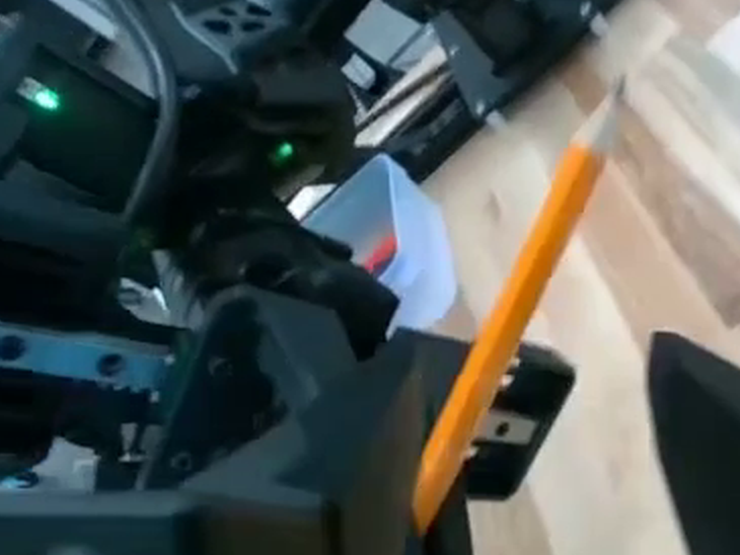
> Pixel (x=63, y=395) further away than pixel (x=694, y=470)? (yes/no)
yes
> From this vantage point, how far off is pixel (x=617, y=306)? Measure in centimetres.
35.9 cm
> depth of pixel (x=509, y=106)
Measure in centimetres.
52.9 cm
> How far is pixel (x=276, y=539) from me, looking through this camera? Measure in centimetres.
4.8 cm
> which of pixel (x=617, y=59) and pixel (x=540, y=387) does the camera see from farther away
pixel (x=617, y=59)
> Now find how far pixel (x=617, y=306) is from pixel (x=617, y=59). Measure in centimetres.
20.2 cm
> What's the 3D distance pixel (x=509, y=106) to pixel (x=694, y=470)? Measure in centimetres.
48.2 cm
